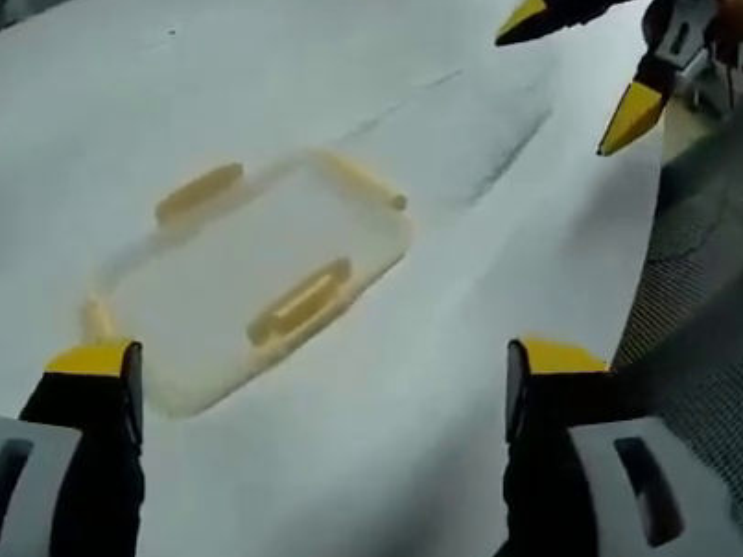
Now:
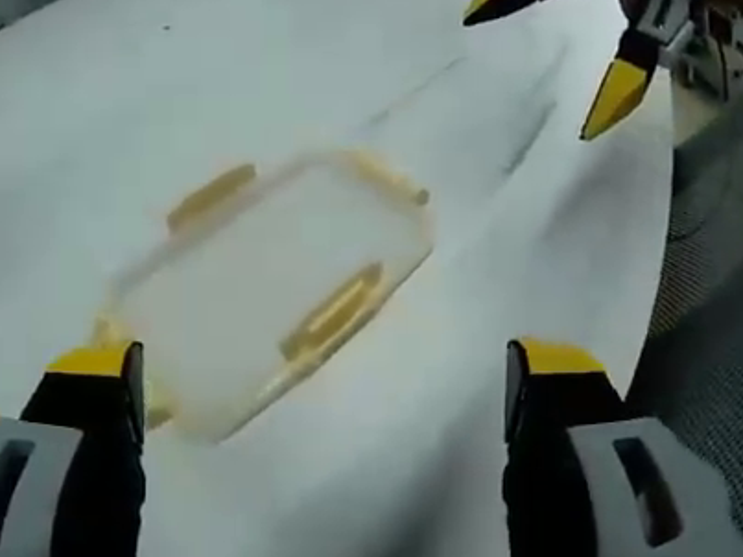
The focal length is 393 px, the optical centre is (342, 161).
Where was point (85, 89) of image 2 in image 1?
[91, 87]
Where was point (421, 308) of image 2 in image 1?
[390, 307]
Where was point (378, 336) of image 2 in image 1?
[347, 330]
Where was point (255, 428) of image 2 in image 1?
[223, 409]
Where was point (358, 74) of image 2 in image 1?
[351, 84]
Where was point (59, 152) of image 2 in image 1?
[63, 145]
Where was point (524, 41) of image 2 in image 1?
[519, 58]
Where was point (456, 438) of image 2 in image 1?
[415, 433]
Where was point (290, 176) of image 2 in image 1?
[277, 177]
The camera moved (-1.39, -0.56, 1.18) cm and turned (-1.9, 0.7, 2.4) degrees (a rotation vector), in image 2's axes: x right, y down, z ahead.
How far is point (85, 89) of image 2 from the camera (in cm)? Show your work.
In image 1: (91, 87)
Lens distortion: too large to triangulate
Depth ≈ 36.9 cm
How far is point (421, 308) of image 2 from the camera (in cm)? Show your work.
In image 1: (390, 307)
Lens distortion: too large to triangulate
Depth ≈ 18.5 cm
